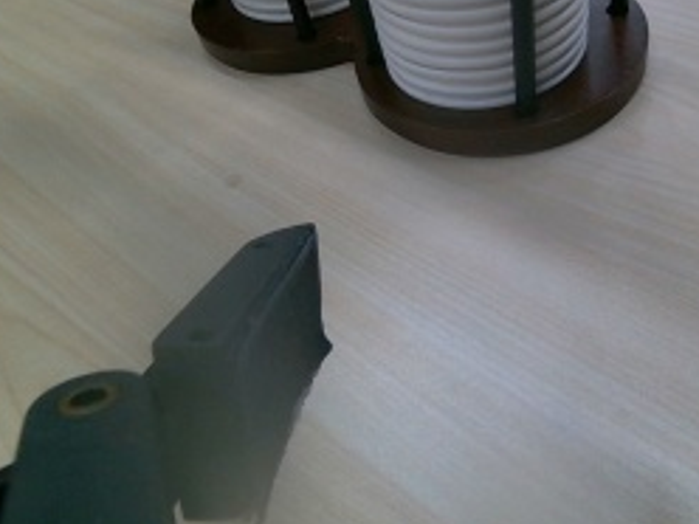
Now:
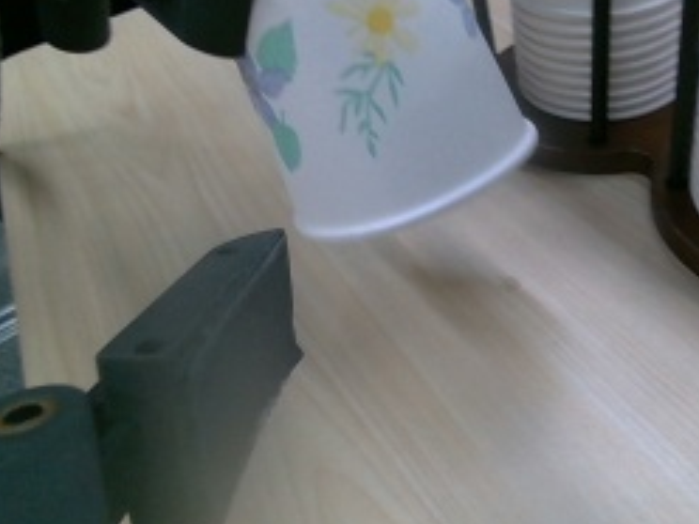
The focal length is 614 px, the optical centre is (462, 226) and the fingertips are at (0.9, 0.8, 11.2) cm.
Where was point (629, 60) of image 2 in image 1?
out of view
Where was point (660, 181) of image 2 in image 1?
[362, 61]
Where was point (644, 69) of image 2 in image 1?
out of view
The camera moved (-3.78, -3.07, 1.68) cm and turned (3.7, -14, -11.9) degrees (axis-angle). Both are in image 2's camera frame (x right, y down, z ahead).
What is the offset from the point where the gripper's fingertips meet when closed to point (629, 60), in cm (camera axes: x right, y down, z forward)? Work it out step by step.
Same point in image 1: out of view, so can't triangulate
Depth: about 22.2 cm
Right of the camera = (x - centre x) * depth / focal length = (629 - 462) * 22.2 / 614 = 6.0 cm
Down from the camera = (y - centre y) * depth / focal length = (60 - 226) * 22.2 / 614 = -6.0 cm
From the fingertips = (right, down, depth) - fingertips = (6.0, -6.0, 22.2) - (0.9, 0.8, 11.2) = (5.1, -6.8, 11.0) cm
Is that point where the fingertips would close? no
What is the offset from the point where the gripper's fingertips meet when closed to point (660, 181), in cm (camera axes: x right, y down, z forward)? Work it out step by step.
Same point in image 1: (362, 61)
Lens distortion: small
Without the rotation = (362, 61) rotated by (-3.7, 14, 11.9) degrees = (544, 102)
Parallax in x = 544 - 660 = -116 px
Pixels from centre = 544 - 462 = 82 px
Depth = (focal length * move right - pixels from centre * move ahead) / parallax = (614 * (-3.78) - 82 * 1.68) / (-116) = (-2320.92 - 137.76) / (-116) = -2458.68 / (-116) = 21.2 cm
Right of the camera = (x - centre x) * depth / focal length = (660 - 462) * 21.2 / 614 = 6.8 cm
Down from the camera = (y - centre y) * depth / focal length = (181 - 226) * 21.2 / 614 = -1.6 cm
From the fingertips = (right, down, depth) - fingertips = (6.8, -1.6, 21.2) - (0.9, 0.8, 11.2) = (5.9, -2.4, 10.0) cm
Is that point where the fingertips would close? no
